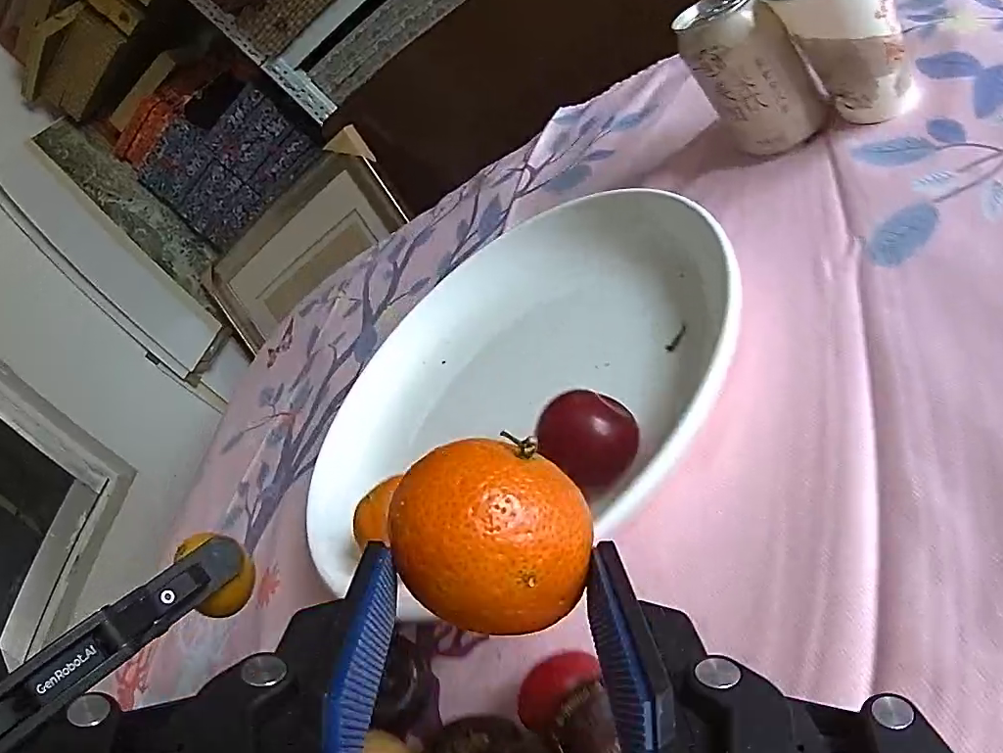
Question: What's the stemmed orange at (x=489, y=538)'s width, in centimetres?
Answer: I'd say 4.0 centimetres.

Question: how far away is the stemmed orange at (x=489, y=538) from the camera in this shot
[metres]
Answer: 0.110 metres, roughly.

